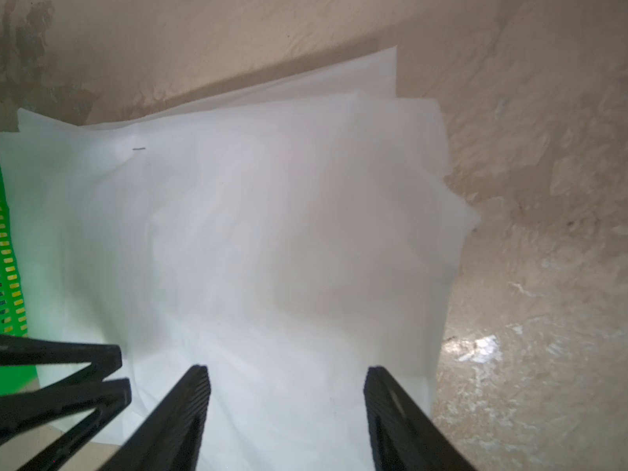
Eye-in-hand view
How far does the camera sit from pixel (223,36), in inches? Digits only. 7
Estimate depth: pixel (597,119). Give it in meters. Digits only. 0.13
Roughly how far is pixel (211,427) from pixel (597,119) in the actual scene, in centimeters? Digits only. 26
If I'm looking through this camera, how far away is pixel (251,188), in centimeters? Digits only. 15
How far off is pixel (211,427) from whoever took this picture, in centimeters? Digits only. 17
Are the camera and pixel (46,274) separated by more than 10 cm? Yes
